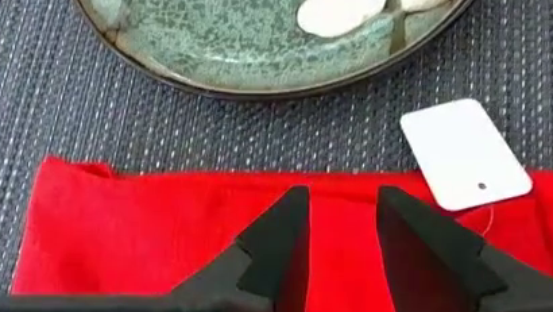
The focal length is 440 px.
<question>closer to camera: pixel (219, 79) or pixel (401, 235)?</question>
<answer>pixel (401, 235)</answer>
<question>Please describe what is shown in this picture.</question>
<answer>A dark gripper is positioned over a red cloth with a white tag resting on it, on a grey woven surface beside a glazed green dish.</answer>
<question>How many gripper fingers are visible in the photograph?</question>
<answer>Two fingers</answer>
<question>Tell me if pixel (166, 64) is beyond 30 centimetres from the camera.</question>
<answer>no</answer>
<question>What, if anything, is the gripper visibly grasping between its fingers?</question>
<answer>Nothing visibly grasped</answer>
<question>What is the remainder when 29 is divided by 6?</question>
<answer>The remainder is 5.</answer>
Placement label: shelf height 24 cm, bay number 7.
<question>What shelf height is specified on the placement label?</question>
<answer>The specified shelf height is 24 cm.</answer>
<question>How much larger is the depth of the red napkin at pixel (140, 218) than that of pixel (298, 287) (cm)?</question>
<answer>10.1</answer>
